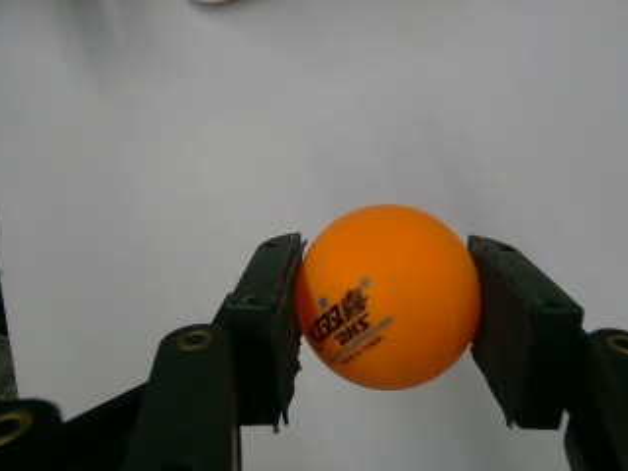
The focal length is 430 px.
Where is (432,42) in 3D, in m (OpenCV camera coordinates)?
(0.087, -0.142, 0.307)

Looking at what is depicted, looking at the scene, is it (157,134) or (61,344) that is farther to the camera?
(157,134)

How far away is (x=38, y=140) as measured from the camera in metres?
0.290

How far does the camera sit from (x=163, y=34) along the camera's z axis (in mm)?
318

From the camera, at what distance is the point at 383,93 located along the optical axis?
0.293 metres

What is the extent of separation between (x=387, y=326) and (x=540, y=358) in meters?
0.023

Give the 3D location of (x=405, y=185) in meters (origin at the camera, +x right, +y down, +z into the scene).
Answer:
(0.058, -0.032, 0.266)

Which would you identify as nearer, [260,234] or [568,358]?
[568,358]

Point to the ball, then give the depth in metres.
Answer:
(387, 295), 0.070 metres

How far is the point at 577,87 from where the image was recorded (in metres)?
0.288

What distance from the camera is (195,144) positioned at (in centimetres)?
28.3

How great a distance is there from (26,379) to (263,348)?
0.229 meters

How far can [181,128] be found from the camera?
288 millimetres

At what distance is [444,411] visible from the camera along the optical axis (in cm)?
21.9

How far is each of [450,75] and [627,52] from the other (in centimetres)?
13.6

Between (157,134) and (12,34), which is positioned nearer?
(157,134)

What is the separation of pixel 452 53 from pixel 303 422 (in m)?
0.265

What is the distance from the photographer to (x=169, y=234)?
261 mm
